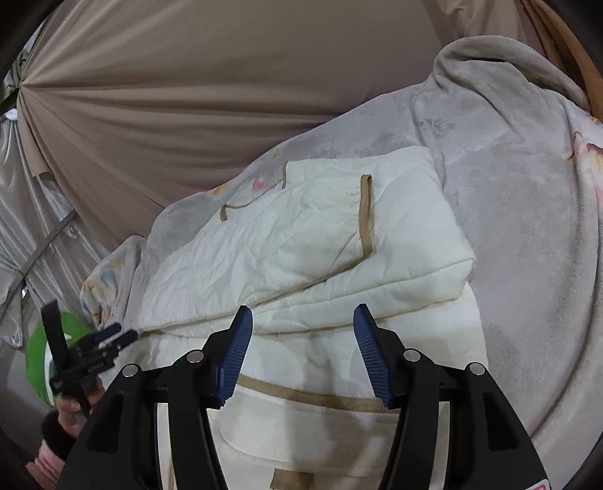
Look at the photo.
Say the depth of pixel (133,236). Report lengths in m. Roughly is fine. about 0.72 meters
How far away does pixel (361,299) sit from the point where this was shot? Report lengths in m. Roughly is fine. about 0.15 meters
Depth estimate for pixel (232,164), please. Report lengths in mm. about 557 millimeters
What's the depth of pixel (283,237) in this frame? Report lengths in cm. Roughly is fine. about 22 centimeters
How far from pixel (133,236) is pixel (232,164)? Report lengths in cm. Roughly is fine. about 53 centimeters
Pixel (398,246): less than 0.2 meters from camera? yep
